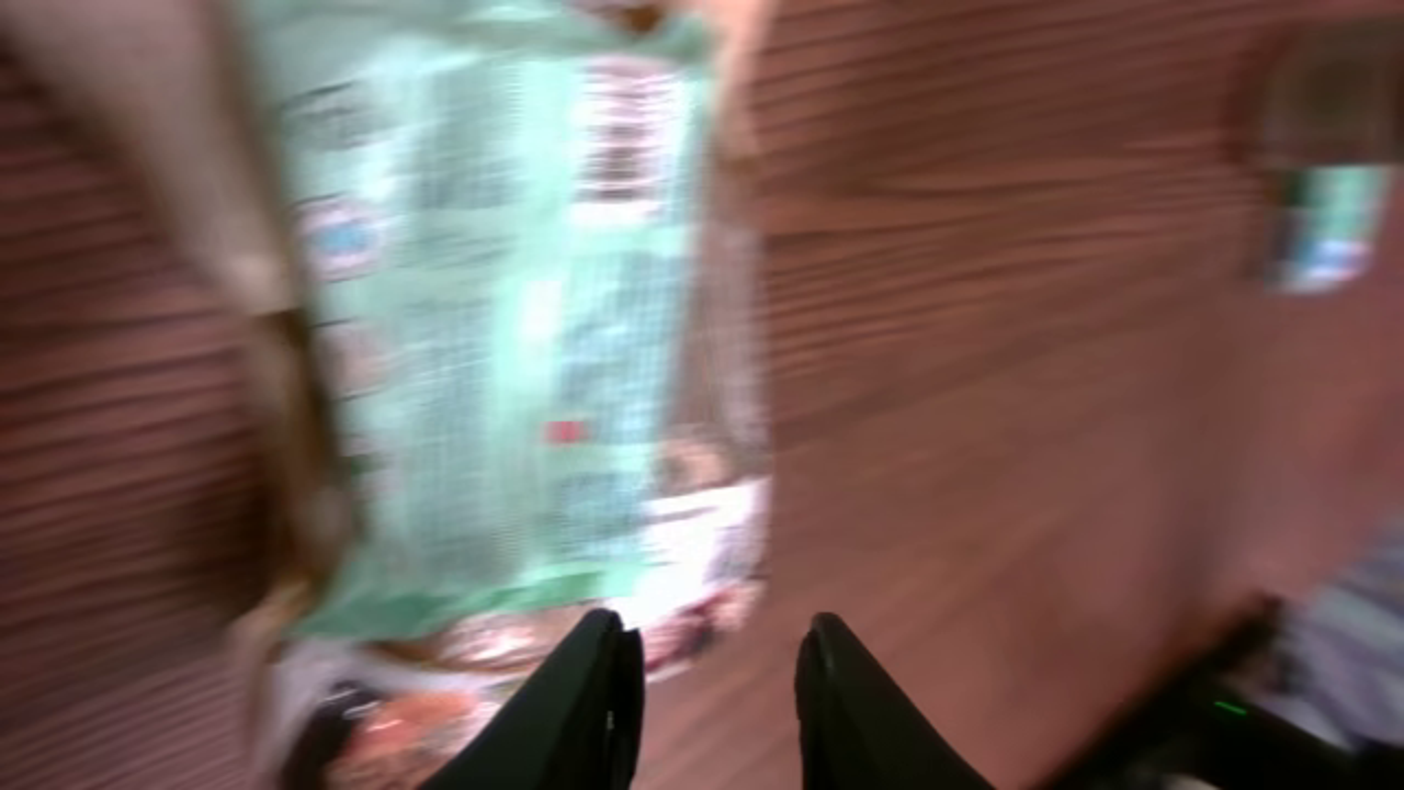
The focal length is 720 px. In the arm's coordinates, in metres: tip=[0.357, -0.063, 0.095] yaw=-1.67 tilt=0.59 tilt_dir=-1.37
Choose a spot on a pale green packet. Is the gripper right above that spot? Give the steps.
Pale green packet: at (490, 128)
Going straight down, the gripper lands at: (535, 485)
Offset right in the image ~ -0.006 m
Offset up in the image ~ 0.068 m
Image right, in the arm's axes = (cos(yaw), sin(yaw)) = (cos(-1.67), sin(-1.67)) = (-0.099, -0.995)
Image up, in the arm's axes = (-sin(yaw), cos(yaw)) = (0.995, -0.099)
Move = offset right * image right + offset up * image up = -0.006 * (-0.099, -0.995) + 0.068 * (0.995, -0.099) = (0.068, -0.001) m
Goal = tip + move = (0.357, -0.063) + (0.068, -0.001) = (0.425, -0.064) m
Length of the move = sqrt(0.068**2 + (-0.001)**2) = 0.068 m
Lined up (within 0.02 m)? 0.068 >= 0.02, so no
